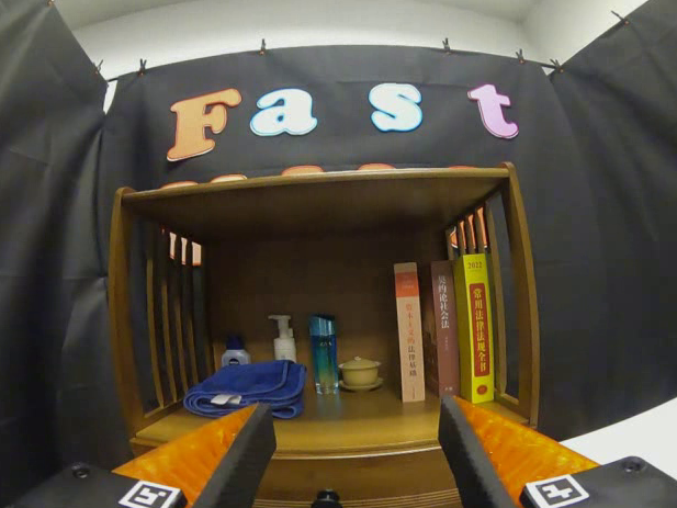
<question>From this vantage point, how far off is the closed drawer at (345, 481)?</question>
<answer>About 37.6 cm from the camera.</answer>
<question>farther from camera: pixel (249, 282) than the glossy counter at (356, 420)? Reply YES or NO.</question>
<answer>YES</answer>
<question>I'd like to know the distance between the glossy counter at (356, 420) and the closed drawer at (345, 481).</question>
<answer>That's roughly 14.4 cm.</answer>
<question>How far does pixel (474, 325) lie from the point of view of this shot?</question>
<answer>Somewhere near 55.6 cm.</answer>
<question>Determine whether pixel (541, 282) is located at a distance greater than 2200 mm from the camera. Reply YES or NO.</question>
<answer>NO</answer>
